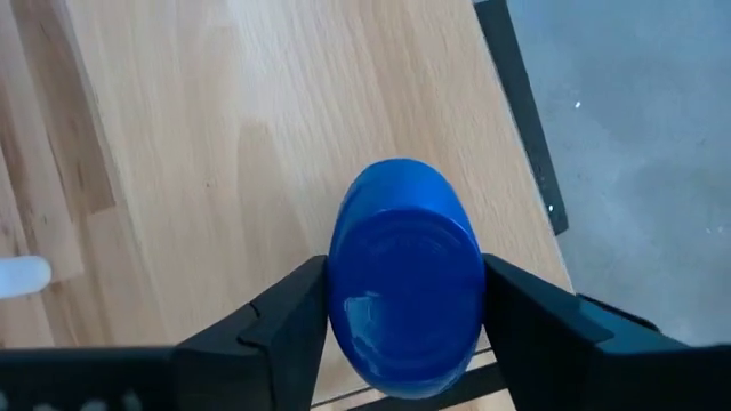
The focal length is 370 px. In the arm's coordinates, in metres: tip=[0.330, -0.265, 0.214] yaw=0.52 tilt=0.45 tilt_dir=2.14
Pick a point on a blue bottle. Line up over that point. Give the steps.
Blue bottle: at (404, 277)
Where the gripper would land: (407, 269)
Error right in the picture ≈ -0.002 m
Error up in the picture ≈ 0.000 m
Picture right, in the arm's axes = (cos(yaw), sin(yaw)) = (cos(0.52), sin(0.52)) = (0.868, 0.497)
Picture up, in the arm's axes = (-sin(yaw), cos(yaw)) = (-0.497, 0.868)
Move = error right * picture right + error up * picture up = -0.002 * (0.868, 0.497) + 0.000 * (-0.497, 0.868) = (-0.002, -0.001) m
Target = tip + move = (0.330, -0.265) + (-0.002, -0.001) = (0.328, -0.266) m
Distance to move = sqrt((-0.002)^2 + (-0.001)^2) = 0.002 m
Lined up before the move (within 0.02 m)? 0.002 < 0.02, so yes
